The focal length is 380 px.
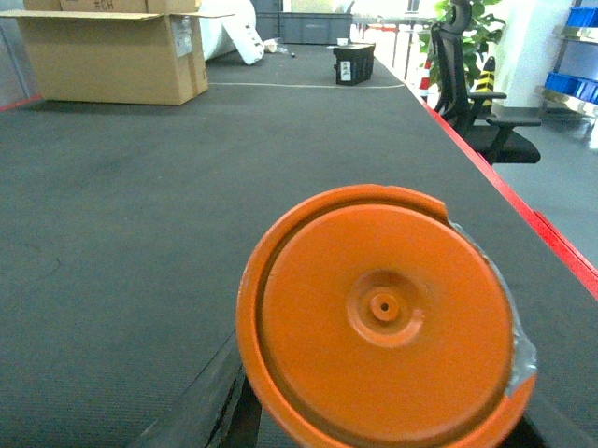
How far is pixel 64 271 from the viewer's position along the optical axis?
0.460 m

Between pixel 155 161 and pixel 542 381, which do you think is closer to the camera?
pixel 542 381

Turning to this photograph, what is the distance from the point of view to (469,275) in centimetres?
6.5

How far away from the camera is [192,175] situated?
720mm

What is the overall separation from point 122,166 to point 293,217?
30.97 inches

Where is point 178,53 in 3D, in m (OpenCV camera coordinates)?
(-0.380, -0.537, 1.115)

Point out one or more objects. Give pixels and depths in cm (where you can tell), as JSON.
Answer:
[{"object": "black office chair", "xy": [478, 102]}, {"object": "orange cap", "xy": [383, 318], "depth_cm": 6.5}]

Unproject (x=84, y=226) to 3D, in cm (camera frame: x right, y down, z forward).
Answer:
(-32.7, -1.0, 55.2)

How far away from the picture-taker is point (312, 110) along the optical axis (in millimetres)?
1139

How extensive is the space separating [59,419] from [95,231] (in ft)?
0.966

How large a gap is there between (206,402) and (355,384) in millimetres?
26

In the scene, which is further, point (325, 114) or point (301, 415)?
point (325, 114)

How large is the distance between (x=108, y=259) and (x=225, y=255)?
0.488ft

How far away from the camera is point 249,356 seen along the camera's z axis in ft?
0.213

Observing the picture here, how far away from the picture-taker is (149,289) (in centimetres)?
43.3

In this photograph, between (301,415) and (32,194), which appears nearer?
(301,415)

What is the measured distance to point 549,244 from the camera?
528 mm

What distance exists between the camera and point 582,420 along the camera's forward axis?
31.0 centimetres
